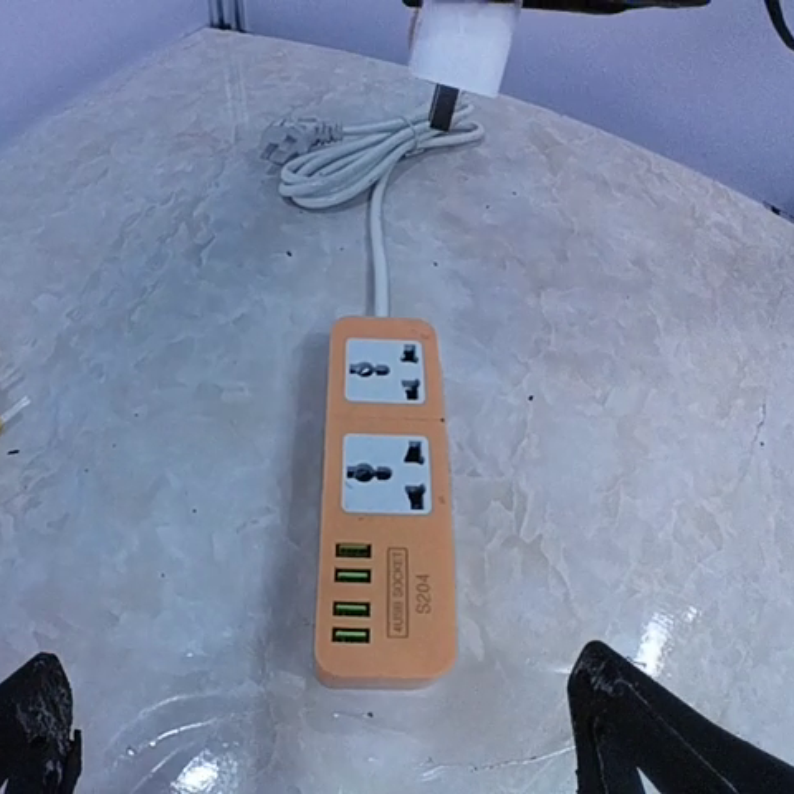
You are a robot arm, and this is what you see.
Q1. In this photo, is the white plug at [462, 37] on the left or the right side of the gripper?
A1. right

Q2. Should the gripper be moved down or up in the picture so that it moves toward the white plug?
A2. up

